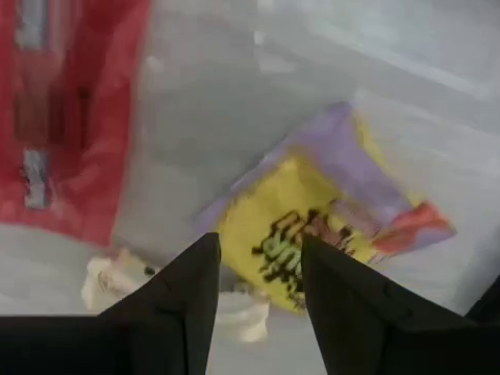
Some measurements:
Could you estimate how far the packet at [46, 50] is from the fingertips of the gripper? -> 9.2cm
